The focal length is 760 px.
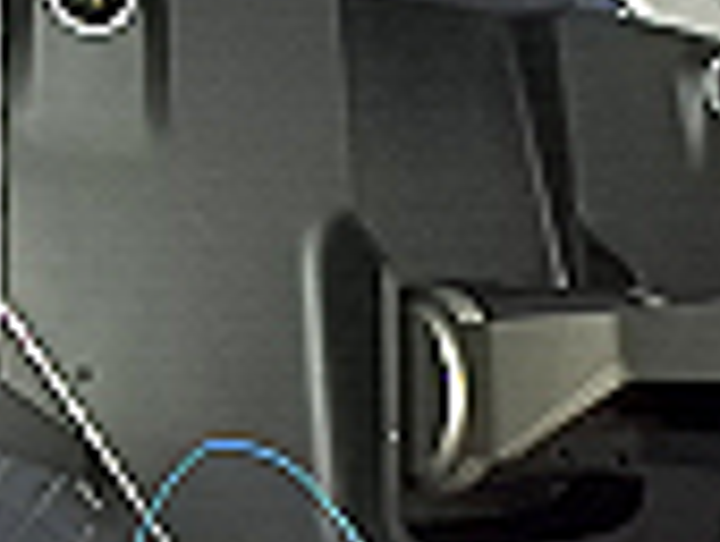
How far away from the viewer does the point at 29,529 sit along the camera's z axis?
0.66 meters

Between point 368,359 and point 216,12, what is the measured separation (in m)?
0.24

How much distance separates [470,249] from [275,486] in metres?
0.24

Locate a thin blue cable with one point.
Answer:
(232,444)

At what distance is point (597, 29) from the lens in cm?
64.3

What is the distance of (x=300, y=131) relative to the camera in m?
0.51

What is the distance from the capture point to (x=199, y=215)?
45.8 centimetres

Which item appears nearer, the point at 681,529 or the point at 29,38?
the point at 29,38

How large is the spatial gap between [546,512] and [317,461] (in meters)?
0.19

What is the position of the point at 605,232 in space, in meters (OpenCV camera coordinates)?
(0.186, -0.028, 0.607)

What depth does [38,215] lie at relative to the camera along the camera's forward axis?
16.37 inches

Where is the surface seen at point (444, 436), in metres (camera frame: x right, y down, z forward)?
(0.046, 0.092, 0.419)

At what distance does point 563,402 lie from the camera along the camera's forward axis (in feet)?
1.18

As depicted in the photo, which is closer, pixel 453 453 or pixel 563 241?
pixel 453 453

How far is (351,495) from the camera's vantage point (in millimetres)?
451

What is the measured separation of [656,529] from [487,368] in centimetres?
26.4

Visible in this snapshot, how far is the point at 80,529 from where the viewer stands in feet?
2.17
